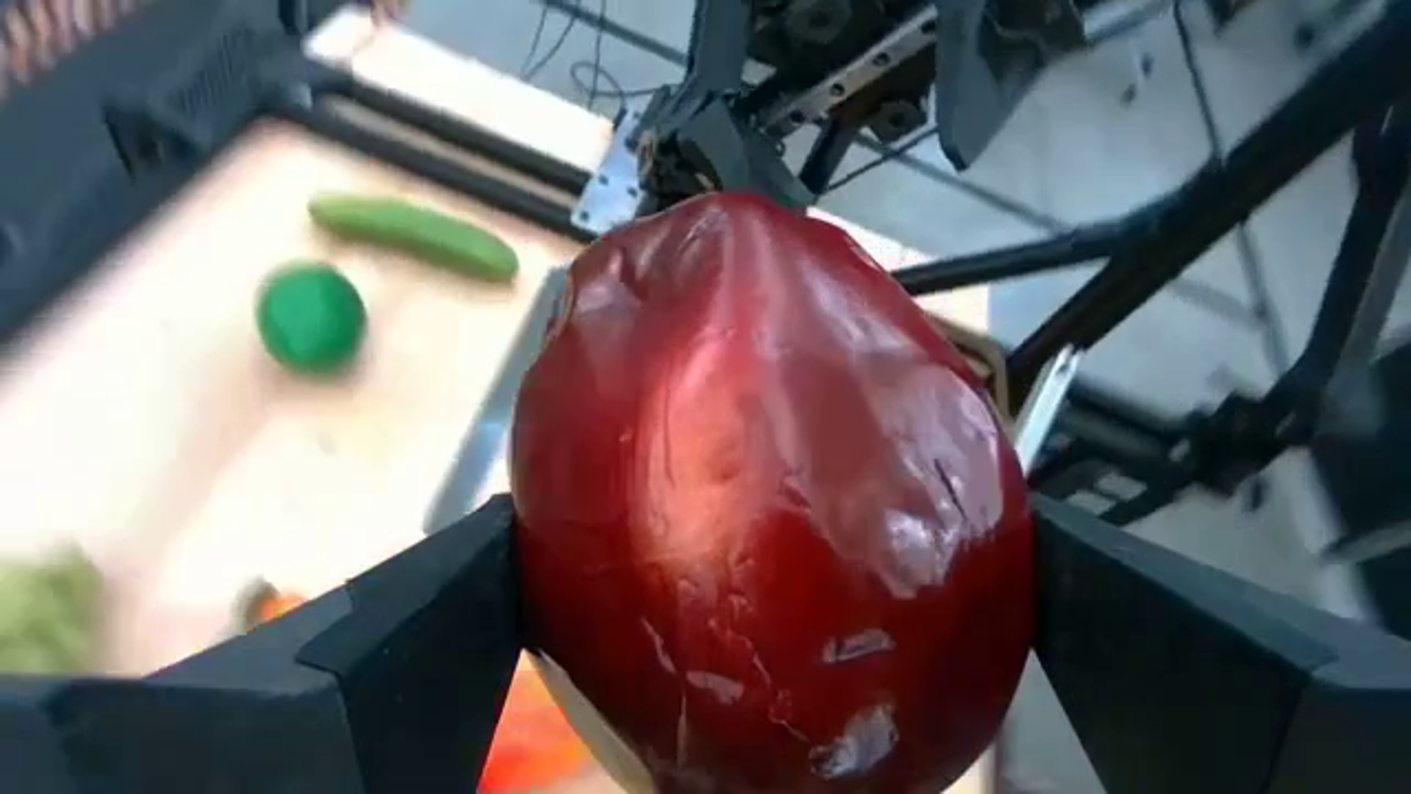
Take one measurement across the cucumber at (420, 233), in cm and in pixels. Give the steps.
Actual size: about 16.5 cm
Endpoints: (313, 200), (517, 263)
Size in the image = sqrt((517 - 313)^2 + (263 - 200)^2) = 214 px
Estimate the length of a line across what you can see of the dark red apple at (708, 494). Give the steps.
Actual size: about 6.6 cm
Endpoints: (514, 494), (1026, 494)
Size in the image = 1026 - 514 = 512 px
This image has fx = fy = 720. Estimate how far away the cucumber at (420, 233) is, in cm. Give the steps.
Depth = focal length * actual size / size in the image = 720 * 16.5 / 214 = 55.5 cm
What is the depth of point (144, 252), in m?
0.519
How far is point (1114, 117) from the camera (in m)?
3.085
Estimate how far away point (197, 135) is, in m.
0.554
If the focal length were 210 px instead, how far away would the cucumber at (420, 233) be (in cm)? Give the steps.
Depth = focal length * actual size / size in the image = 210 * 16.5 / 214 = 16.2 cm
